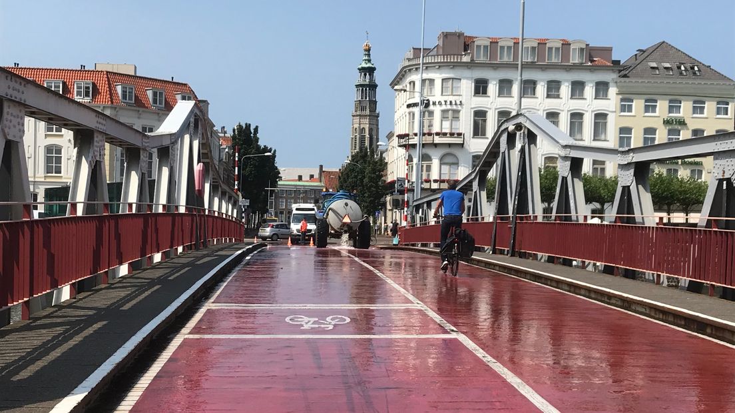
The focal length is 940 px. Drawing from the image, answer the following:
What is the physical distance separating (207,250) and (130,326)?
14606 millimetres

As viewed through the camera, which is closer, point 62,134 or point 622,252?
point 622,252

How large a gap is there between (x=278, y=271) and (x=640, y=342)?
34.9ft

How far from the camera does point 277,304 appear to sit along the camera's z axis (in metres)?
13.1

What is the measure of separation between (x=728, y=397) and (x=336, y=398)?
2.99m

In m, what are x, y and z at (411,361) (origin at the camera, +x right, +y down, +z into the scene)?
(0.40, 1.40, 8.52)

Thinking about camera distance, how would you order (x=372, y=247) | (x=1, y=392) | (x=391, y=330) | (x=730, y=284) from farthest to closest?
(x=372, y=247), (x=730, y=284), (x=391, y=330), (x=1, y=392)

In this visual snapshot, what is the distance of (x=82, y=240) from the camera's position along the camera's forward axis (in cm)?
1173

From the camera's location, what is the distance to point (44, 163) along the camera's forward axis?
7462cm

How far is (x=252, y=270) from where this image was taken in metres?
19.7

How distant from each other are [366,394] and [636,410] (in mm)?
1955

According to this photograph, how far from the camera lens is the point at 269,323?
1107cm

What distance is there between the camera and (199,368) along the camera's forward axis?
808cm

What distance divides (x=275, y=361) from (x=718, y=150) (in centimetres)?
792

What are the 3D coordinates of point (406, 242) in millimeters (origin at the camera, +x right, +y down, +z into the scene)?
(1988, 1818, 48062)

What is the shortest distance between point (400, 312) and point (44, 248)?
180 inches

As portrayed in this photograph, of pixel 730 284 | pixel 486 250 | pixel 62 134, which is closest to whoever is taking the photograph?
pixel 730 284

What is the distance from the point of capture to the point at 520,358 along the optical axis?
8.78 m

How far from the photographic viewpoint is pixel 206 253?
22.5 m

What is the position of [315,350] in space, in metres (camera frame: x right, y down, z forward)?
(-0.50, 1.39, 9.14)

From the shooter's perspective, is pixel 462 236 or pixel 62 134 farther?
pixel 62 134

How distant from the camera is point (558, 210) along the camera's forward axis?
72.2ft

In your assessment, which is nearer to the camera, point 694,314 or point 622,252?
point 694,314
